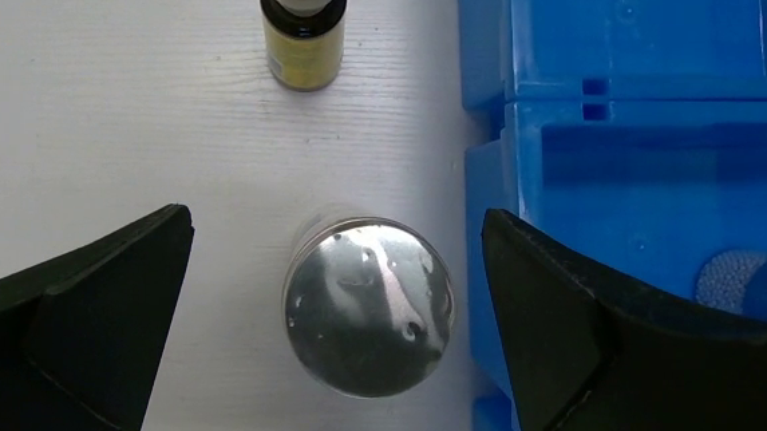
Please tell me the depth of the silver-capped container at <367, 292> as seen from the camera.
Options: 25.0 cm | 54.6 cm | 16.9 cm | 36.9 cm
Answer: 16.9 cm
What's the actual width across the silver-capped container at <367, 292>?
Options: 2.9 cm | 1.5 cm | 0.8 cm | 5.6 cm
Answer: 5.6 cm
